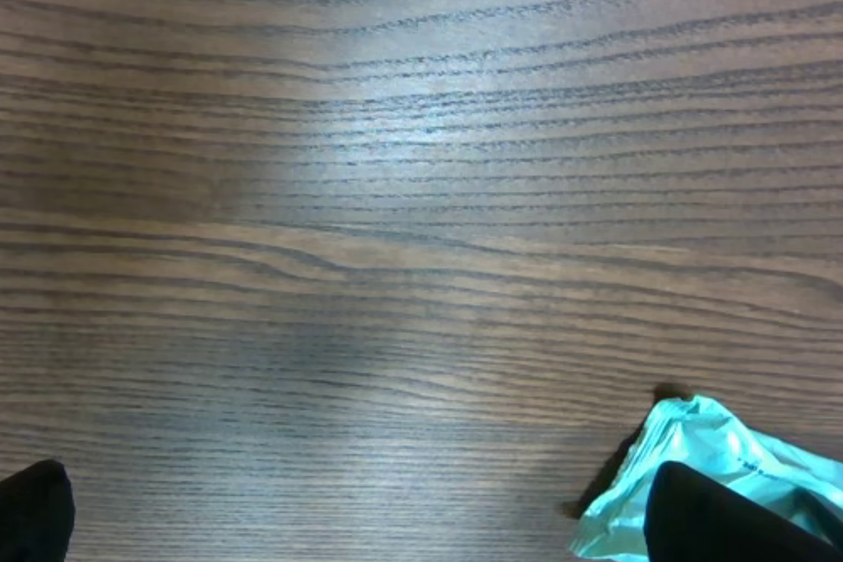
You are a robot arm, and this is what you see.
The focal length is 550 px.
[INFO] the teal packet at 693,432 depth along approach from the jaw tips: 0.109 m
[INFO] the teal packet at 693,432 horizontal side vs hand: right
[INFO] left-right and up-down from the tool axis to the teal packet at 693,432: right 0.144 m, down 0.078 m
